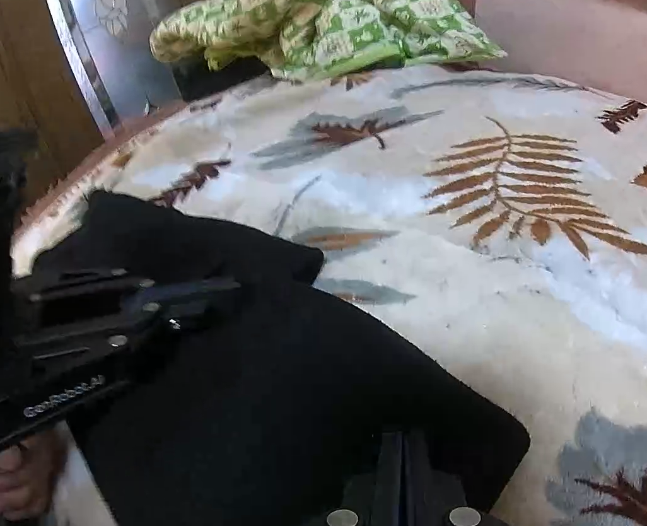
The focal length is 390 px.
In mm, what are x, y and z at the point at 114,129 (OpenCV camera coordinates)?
(-659, -439, 1038)

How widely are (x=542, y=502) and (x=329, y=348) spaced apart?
9.4 centimetres

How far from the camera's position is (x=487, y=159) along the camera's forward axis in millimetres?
253

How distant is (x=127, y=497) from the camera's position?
0.121 m

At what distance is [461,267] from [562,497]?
115mm

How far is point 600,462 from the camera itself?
91 mm

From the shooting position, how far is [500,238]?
18.6cm

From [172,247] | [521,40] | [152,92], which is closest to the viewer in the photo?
[172,247]

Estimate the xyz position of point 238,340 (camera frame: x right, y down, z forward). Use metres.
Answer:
(-0.037, 0.031, 0.161)

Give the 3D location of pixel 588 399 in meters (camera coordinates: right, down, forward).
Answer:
(0.095, 0.046, 0.110)

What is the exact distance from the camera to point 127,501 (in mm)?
120

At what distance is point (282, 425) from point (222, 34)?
2.027 ft

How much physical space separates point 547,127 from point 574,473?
28.0 centimetres

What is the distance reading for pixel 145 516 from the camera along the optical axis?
0.374ft

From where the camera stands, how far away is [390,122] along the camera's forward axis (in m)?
0.341

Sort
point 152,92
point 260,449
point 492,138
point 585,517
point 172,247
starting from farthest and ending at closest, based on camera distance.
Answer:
point 152,92
point 492,138
point 172,247
point 260,449
point 585,517

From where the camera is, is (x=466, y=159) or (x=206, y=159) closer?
(x=466, y=159)

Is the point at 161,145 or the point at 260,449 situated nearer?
the point at 260,449

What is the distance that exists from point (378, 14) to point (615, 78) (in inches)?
12.40

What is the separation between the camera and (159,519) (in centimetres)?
11.2

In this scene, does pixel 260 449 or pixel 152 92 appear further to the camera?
pixel 152 92

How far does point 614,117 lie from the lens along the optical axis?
27.3 centimetres

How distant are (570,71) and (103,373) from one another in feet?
1.860
